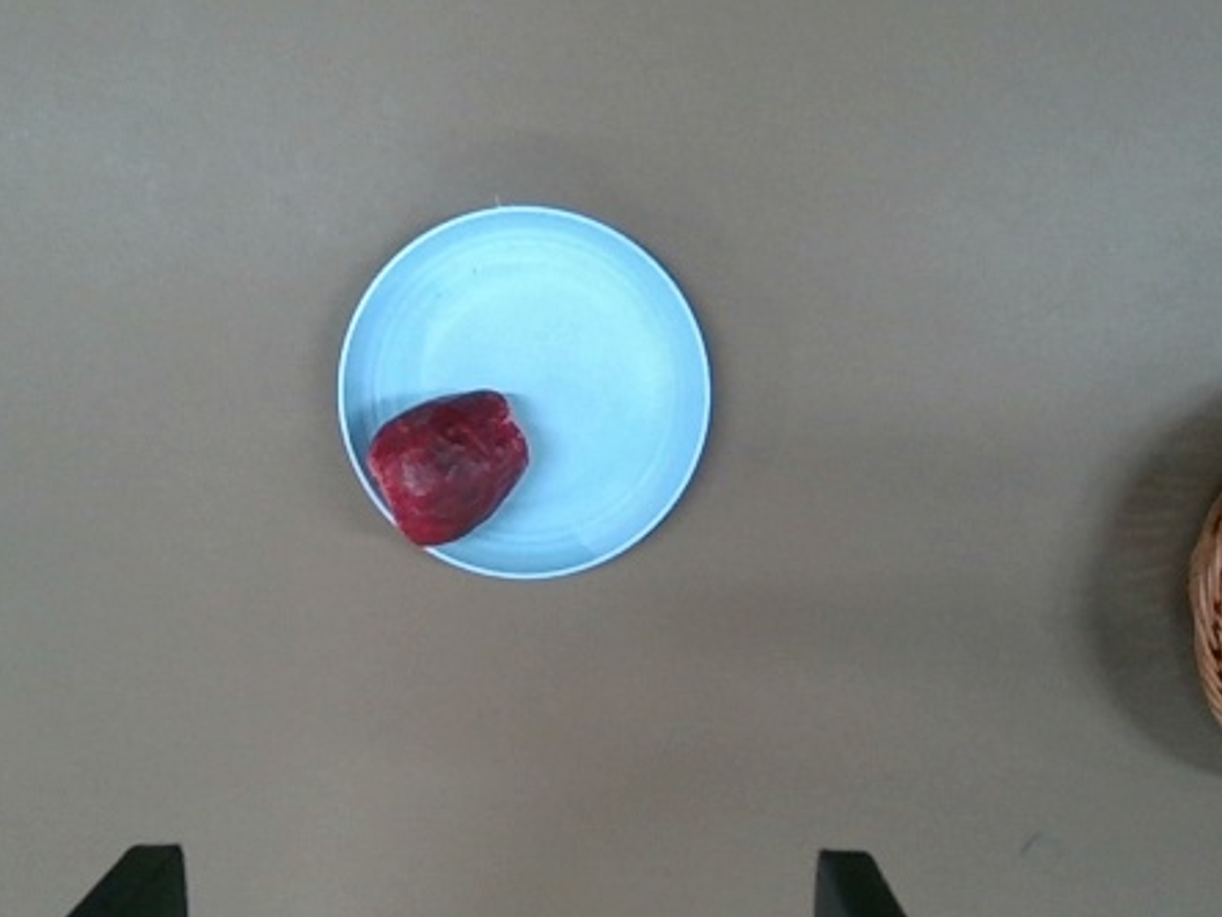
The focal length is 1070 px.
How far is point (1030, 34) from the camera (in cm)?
55.8
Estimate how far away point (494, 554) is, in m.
0.600
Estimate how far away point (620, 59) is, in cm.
56.1
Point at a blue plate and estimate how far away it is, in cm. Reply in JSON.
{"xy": [532, 304], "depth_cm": 58.2}
